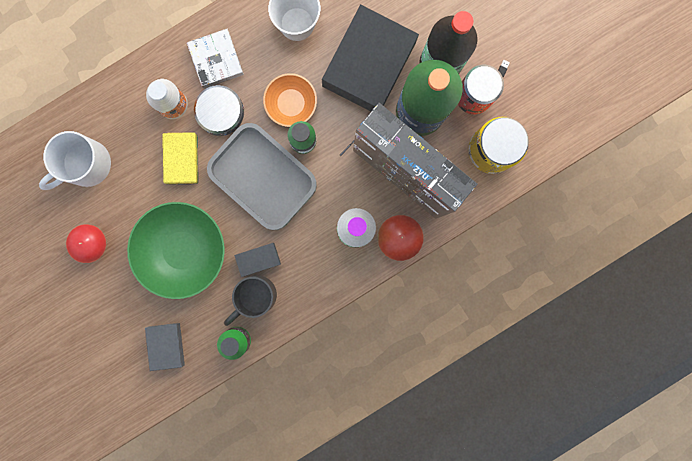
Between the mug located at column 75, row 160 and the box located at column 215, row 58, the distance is 0.31 metres.
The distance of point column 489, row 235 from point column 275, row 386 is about 0.67 metres.
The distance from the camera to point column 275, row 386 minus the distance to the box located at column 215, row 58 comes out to 0.75 metres.
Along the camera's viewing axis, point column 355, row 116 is 1.67 metres out.
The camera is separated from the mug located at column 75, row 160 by 1.66 metres.
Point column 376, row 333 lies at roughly 2.41 metres from the camera.
